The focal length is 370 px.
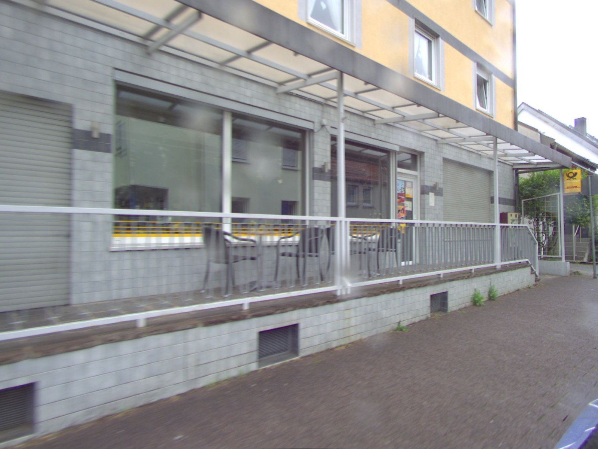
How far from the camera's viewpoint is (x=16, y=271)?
3694mm

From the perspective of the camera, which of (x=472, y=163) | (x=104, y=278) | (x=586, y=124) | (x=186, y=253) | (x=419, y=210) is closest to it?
(x=104, y=278)

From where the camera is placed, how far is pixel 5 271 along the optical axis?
11.9 ft

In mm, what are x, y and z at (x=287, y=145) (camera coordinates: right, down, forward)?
(-250, -1712, 8343)

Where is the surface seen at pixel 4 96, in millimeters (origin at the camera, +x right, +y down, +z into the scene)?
(-2893, -1213, 3670)

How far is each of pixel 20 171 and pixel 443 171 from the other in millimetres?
8342

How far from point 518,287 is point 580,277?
12.3ft

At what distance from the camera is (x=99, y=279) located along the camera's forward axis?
4.05 m

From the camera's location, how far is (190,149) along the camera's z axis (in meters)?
8.24

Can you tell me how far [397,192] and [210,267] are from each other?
463 cm

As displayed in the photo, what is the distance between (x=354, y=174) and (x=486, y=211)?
4.77m

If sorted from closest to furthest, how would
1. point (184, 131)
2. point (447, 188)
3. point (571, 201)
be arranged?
point (184, 131), point (447, 188), point (571, 201)

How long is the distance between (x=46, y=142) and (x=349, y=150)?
639cm

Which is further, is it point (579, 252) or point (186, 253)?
point (579, 252)

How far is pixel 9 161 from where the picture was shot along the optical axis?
3.67 meters

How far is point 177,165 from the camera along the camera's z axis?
988 cm

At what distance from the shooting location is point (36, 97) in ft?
12.4

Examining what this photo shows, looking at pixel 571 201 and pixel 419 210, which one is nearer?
pixel 419 210

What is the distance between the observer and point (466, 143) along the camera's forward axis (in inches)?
385

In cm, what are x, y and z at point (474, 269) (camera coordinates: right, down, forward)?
(331, 82, 696)

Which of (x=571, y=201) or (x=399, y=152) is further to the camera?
(x=571, y=201)

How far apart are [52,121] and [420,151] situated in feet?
23.7

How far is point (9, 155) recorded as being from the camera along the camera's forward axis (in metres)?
3.66
